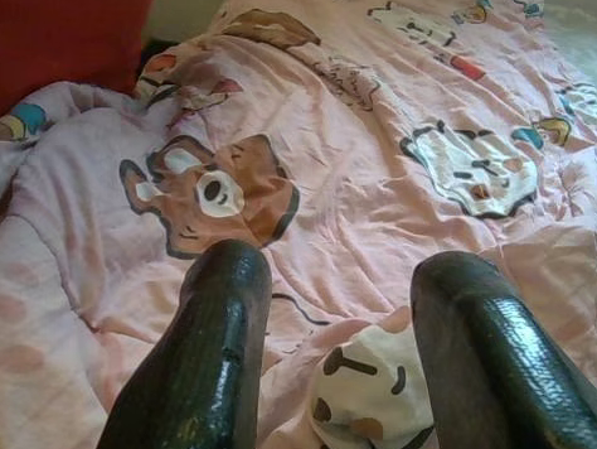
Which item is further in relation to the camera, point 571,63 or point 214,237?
point 571,63

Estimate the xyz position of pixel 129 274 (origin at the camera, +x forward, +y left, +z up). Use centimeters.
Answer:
(39.3, 13.3, -3.9)

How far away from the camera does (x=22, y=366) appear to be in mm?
270

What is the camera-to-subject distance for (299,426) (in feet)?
1.031

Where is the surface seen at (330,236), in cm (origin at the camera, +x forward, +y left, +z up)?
(49.9, -3.1, -1.3)

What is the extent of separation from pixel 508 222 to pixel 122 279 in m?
0.416

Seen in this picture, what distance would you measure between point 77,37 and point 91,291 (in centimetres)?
32.9

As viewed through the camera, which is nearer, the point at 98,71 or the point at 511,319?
the point at 511,319

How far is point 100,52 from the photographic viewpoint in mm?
620

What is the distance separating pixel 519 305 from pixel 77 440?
0.848 ft

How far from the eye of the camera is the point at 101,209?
1.344ft

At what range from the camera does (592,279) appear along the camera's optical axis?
38.3 cm

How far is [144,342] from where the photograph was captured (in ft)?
1.155

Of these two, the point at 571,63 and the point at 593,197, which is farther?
the point at 571,63

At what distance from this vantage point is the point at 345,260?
479 mm

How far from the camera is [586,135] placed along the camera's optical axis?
2.581 feet

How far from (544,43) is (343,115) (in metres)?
0.651

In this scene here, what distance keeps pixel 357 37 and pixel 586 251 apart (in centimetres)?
65.7

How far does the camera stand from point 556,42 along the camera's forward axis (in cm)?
115.5

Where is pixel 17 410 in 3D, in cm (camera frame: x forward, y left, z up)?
(25.6, 14.5, -9.6)

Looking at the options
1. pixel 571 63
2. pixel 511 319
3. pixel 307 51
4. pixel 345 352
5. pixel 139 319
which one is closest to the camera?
pixel 511 319

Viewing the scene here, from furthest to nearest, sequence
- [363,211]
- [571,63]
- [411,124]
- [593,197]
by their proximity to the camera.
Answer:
[571,63] > [411,124] > [593,197] > [363,211]

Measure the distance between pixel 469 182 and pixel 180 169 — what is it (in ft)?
1.120
